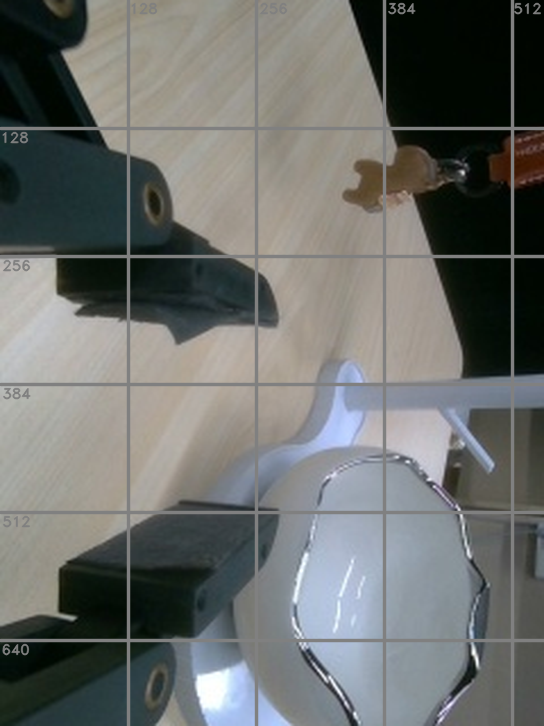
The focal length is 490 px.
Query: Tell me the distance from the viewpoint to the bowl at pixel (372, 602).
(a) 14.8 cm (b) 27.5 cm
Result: b
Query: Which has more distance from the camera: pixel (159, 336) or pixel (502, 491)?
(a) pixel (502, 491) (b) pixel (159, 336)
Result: a
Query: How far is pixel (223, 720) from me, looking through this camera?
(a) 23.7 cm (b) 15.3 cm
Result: a
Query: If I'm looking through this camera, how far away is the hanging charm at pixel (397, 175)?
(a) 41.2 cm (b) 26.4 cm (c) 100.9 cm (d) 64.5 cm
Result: b
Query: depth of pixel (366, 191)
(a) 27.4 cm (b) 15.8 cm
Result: a
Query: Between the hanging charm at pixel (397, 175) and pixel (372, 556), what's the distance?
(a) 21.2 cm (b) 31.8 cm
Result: a
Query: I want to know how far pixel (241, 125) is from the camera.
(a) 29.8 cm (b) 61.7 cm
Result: a
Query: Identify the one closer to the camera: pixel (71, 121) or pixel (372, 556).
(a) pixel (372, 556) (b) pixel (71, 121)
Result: b
